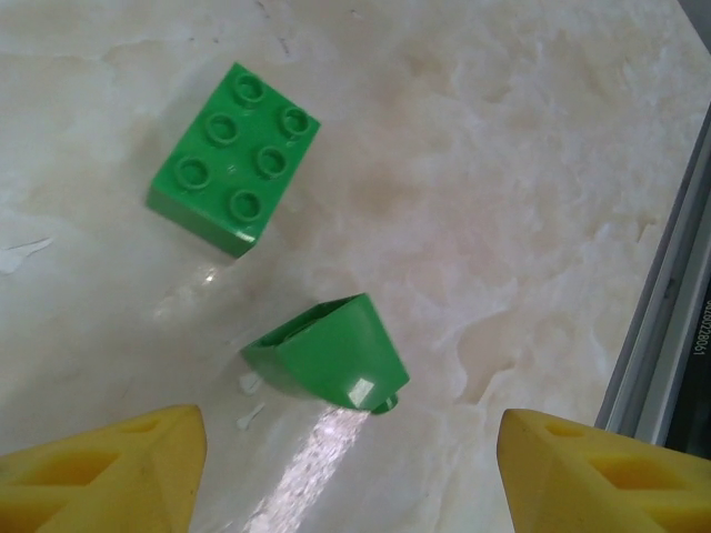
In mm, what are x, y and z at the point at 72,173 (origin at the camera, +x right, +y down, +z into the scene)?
(-77, -27, 122)

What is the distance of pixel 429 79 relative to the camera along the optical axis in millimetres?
194

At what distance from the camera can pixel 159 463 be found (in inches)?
2.91

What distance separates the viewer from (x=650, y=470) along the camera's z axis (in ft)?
0.226

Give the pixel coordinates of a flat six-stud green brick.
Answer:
(232,158)

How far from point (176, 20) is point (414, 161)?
10.0cm

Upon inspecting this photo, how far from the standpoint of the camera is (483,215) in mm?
195

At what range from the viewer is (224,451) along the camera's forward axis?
12.8 centimetres

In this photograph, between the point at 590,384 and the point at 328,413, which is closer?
the point at 328,413

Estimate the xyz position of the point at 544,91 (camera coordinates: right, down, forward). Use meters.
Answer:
(0.106, -0.096, 0.234)

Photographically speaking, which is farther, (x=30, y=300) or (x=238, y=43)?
(x=238, y=43)

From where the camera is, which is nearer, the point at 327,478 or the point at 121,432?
the point at 121,432

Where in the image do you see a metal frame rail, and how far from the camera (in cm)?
(668,300), 25.7 cm

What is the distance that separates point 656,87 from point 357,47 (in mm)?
240

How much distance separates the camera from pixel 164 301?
127 millimetres

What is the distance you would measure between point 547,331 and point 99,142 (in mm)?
192

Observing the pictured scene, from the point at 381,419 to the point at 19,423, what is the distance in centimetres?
10.5

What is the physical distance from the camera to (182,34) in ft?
0.472

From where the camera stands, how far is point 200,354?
12.9 cm
